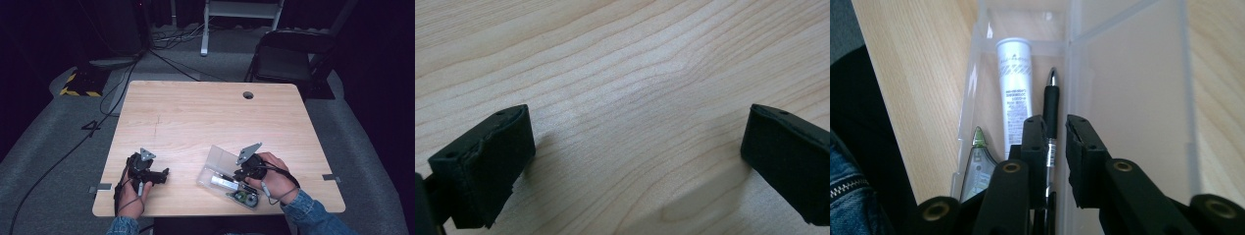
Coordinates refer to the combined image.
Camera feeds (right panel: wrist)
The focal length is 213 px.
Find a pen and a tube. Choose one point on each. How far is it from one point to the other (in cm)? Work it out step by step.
Pen: at (1051, 105), depth ≈ 14.9 cm
Tube: at (1014, 92), depth ≈ 13.7 cm
Gap across the image ≈ 2.6 cm
Depth gap = 14.9 - 13.7 = 1.2 cm
Distance = √(gap across the image² + depth gap²) = √(2.6² + 1.2²) = 2.9 cm
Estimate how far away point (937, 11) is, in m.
0.177
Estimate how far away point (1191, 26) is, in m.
0.176
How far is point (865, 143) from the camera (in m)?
0.215
